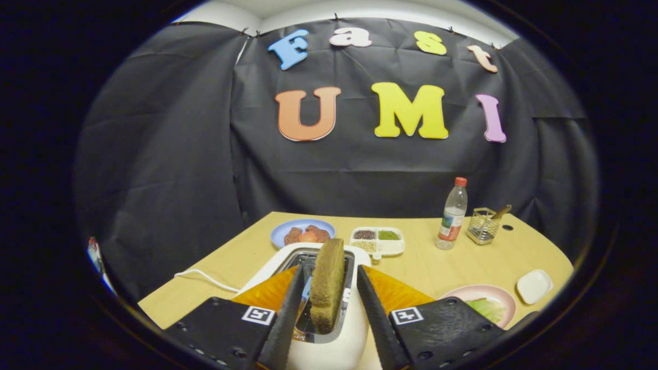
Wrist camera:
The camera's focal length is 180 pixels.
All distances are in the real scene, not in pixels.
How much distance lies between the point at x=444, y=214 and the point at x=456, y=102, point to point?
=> The distance is about 68.7 centimeters.
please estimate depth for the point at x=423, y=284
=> I'd say 27.3 centimeters.
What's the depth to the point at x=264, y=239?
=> Approximately 53.3 centimeters.
